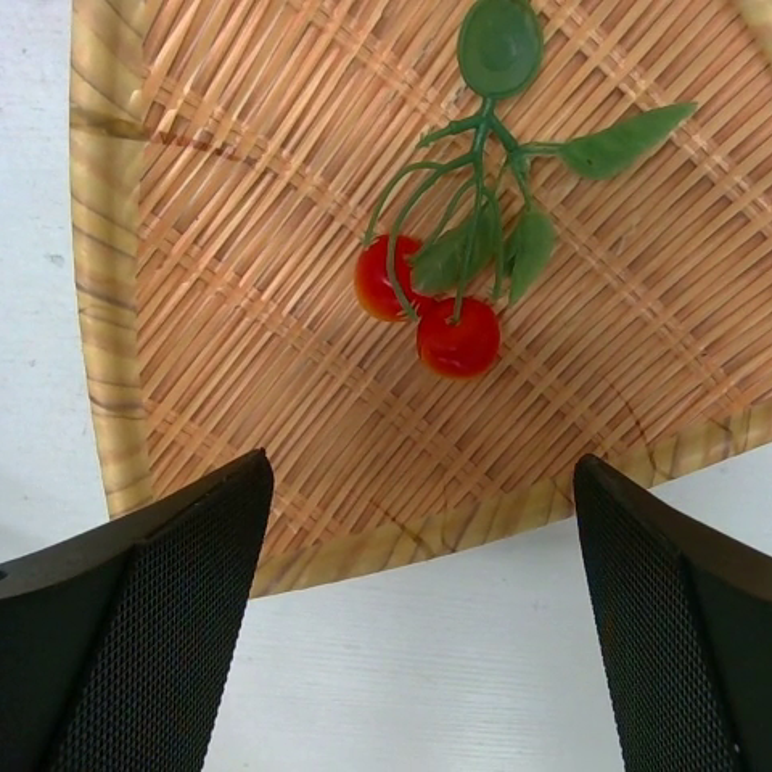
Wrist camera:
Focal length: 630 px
The off-center distance of the wicker basket at (94,322) from the gripper centerline is 8.9 cm left.
Along the gripper's pointing direction, the wicker basket at (94,322) lies ahead of the fingertips by 3.9 cm.
